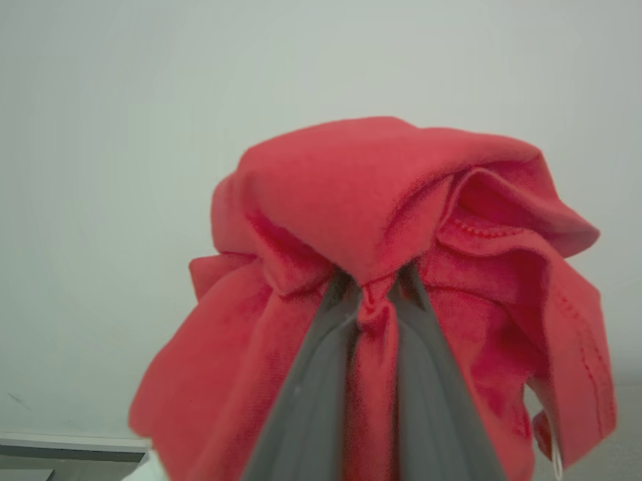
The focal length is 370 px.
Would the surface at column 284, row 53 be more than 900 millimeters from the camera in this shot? No.
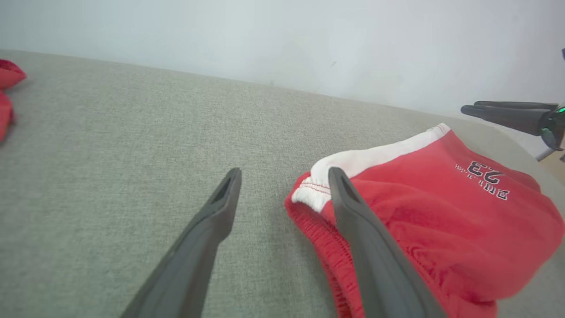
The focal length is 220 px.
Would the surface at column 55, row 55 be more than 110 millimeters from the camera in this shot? Yes.
